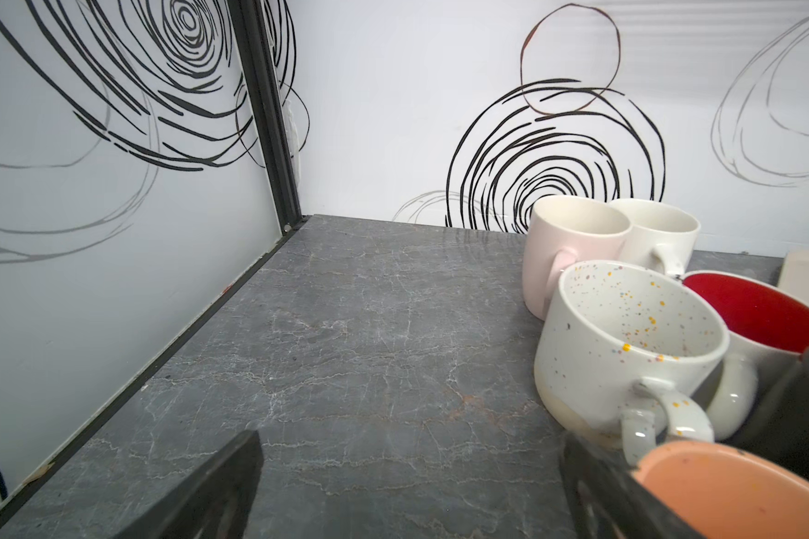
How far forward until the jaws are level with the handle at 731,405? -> approximately 0.063 m
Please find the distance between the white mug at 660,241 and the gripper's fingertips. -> approximately 0.306 m
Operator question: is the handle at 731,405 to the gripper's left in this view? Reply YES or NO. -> NO
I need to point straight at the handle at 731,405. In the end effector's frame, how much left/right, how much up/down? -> 0.188 m right; 0.059 m down
